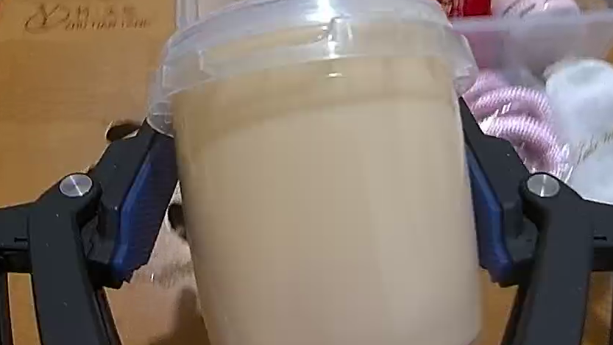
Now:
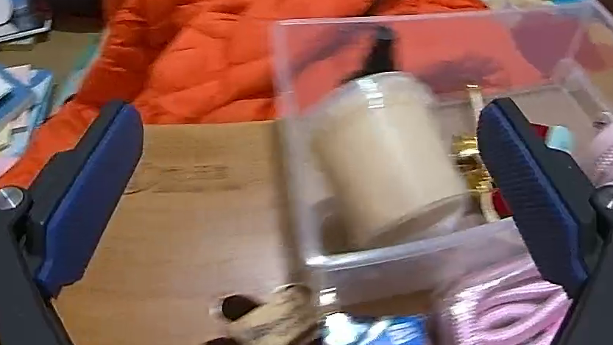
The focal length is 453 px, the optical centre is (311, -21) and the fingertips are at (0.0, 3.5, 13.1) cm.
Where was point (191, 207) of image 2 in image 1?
[98, 41]
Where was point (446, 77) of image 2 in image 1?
out of view
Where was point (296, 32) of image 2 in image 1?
out of view
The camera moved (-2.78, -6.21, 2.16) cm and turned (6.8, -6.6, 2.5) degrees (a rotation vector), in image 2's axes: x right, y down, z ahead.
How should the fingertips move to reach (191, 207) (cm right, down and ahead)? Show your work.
In image 1: (98, 41)
Lens distortion: too large to triangulate
Estimated depth: about 23.5 cm
Right of the camera: about -7.0 cm
Down from the camera: about 13.4 cm
Offset = (right, down, depth) - fingertips = (-7.0, 13.4, 23.5) - (0.0, 3.5, 13.1) = (-7.0, 9.9, 10.4) cm
Is that point where the fingertips would close? no
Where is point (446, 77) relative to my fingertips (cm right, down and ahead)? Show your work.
In image 1: out of view, so can't triangulate
Estimated depth: about 31.5 cm
Right of the camera: about 9.9 cm
Down from the camera: about 7.1 cm
Offset = (right, down, depth) - fingertips = (9.9, 7.1, 31.5) - (0.0, 3.5, 13.1) = (9.9, 3.6, 18.4) cm
Is that point where the fingertips would close? no
